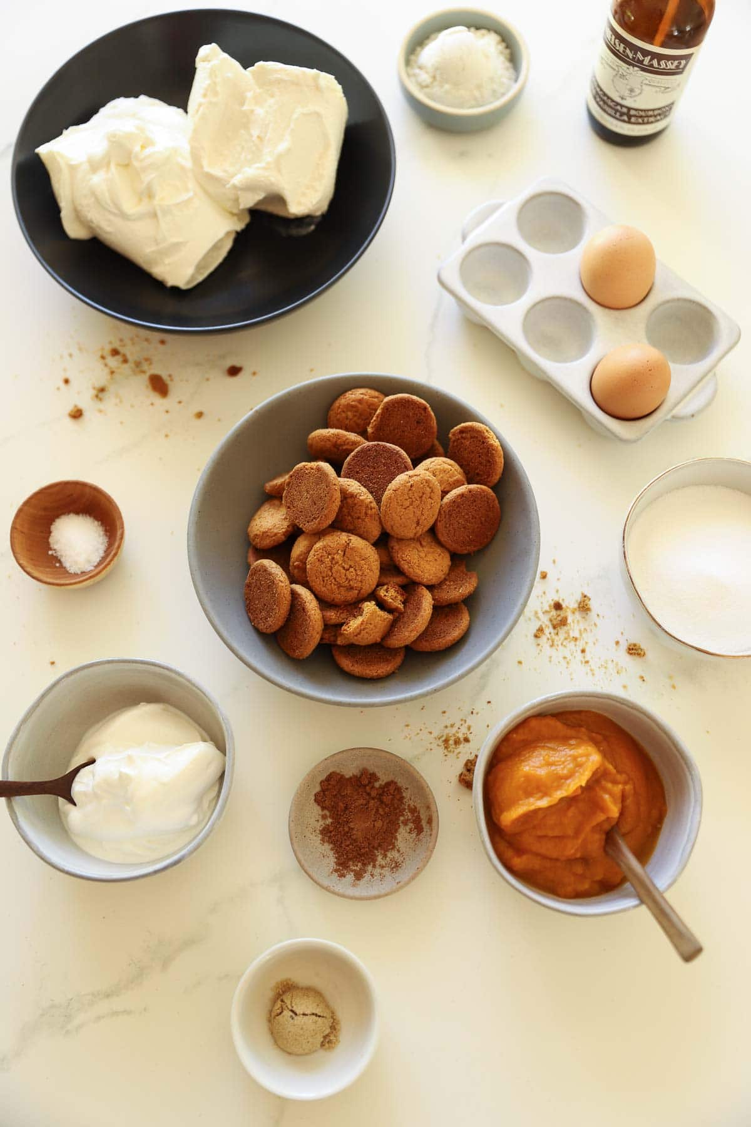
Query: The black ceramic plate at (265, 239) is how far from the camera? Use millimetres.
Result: 777 mm
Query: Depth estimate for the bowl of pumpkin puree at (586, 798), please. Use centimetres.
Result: 64.9 cm
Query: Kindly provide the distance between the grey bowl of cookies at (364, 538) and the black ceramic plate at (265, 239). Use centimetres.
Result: 22.2 cm
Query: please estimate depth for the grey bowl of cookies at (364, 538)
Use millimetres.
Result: 689 mm
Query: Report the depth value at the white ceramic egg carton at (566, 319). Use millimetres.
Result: 772 mm
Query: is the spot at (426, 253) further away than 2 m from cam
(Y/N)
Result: N
